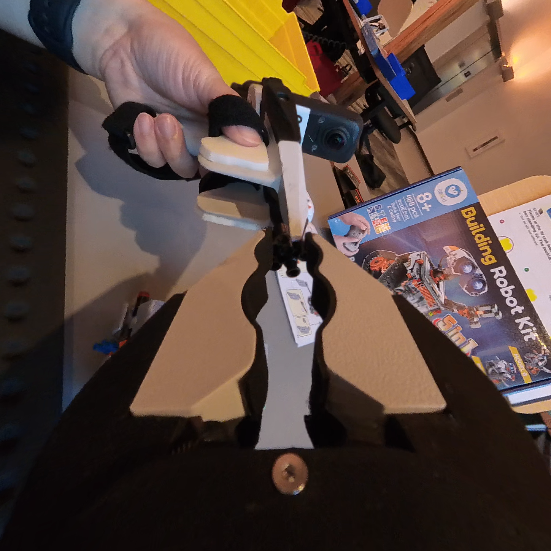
How far is the spot at <304, 226> from the spot at <434, 232>?
a. 56.7 cm
b. 36.5 cm
c. 23.5 cm
b
Does the spot at <304, 226> lie beyond 40 cm of the camera?
a. No
b. Yes
a
The spot at <512, 232>: less than 29 cm from camera?
a. Yes
b. No
b
How far does the camera sit from the spot at <476, 231>?
a. 197.3 cm
b. 424.1 cm
c. 42.7 cm
d. 91.8 cm
c
How far is the spot at <476, 231> from the spot at <62, 28>?
a. 95.9 cm
b. 13.3 cm
c. 25.7 cm
d. 49.6 cm
d
Can you tell how far the spot at <541, 214> is from the camera?
a. 29.7 cm
b. 46.1 cm
b
Between the spot at <512, 232> and the spot at <251, 312>, what's the distance?
a. 114.8 cm
b. 237.5 cm
c. 55.5 cm
c
What's the range from the camera to the spot at <434, 232>?
a. 44.7 cm
b. 20.4 cm
c. 98.0 cm
a
